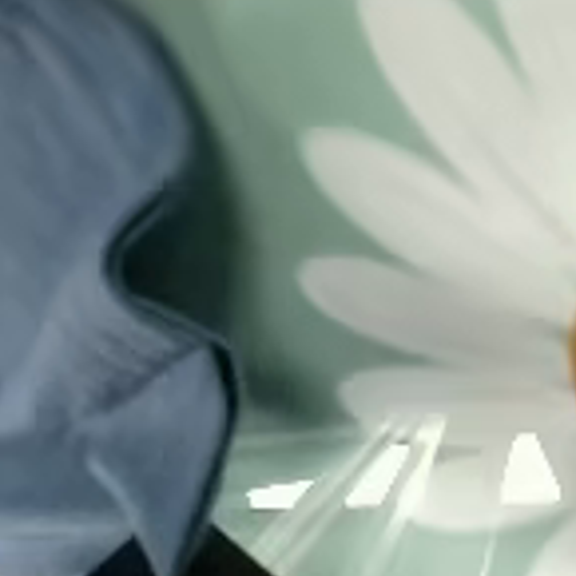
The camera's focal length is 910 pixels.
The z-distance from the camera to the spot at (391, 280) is 156 millimeters.
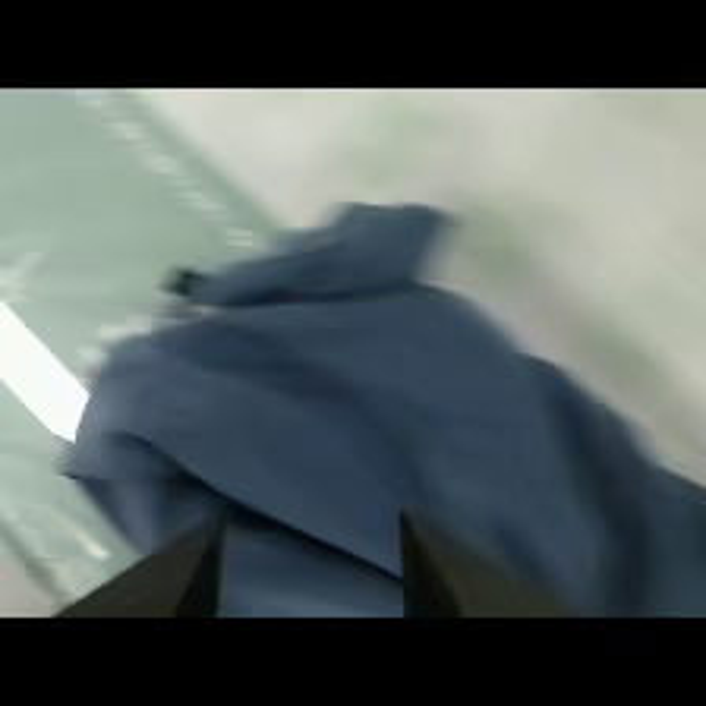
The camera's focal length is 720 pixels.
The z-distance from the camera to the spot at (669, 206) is 283 millimeters.
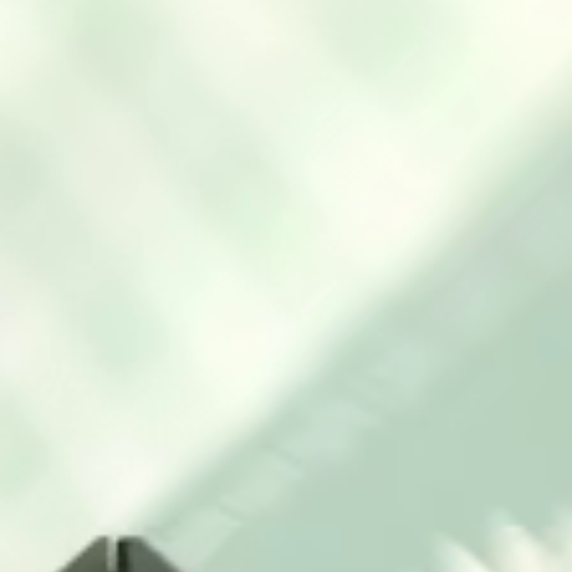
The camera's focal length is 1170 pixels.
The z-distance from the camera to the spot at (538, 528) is 408 millimeters.
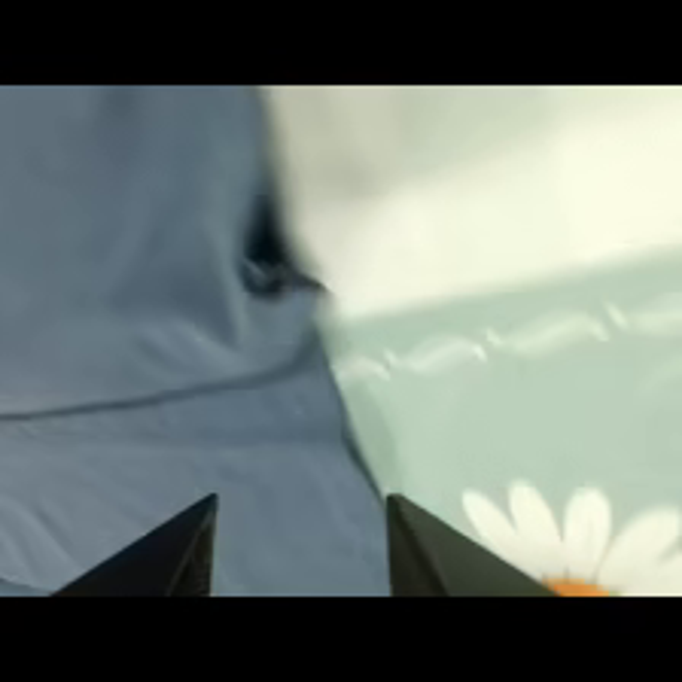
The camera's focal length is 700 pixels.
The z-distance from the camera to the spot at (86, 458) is 383 millimeters.
